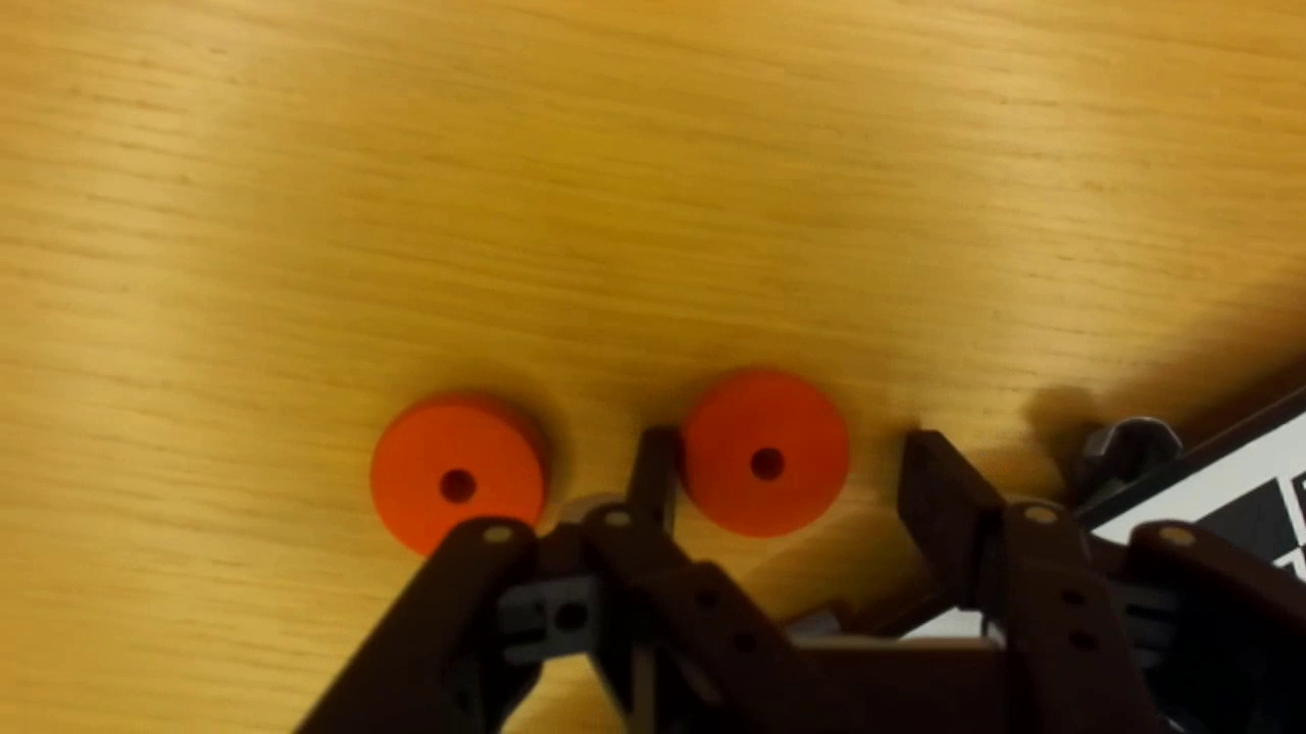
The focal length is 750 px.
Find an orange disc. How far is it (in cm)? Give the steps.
Position in the image: (763, 431)
Opposite edges: (765, 370), (765, 536)
Size in the image = 536 - 370 = 166 px
Physical size ~ 3.5 cm
Distance = focal length * physical size / size in the image = 750 * 3.5 / 166 = 15.8 cm
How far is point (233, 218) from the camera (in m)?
0.148
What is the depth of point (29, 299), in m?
0.150
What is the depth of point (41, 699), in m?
0.171
